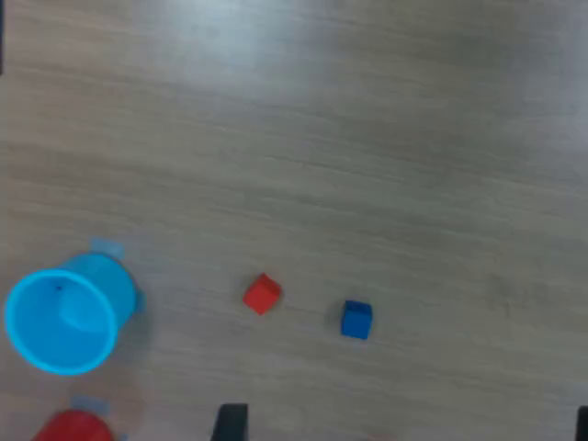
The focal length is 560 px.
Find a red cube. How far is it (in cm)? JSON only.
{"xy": [262, 294], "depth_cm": 52.3}
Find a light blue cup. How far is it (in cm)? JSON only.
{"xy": [66, 311], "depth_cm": 56.6}
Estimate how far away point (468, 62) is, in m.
0.482
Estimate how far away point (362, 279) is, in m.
0.539
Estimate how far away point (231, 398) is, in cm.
58.3
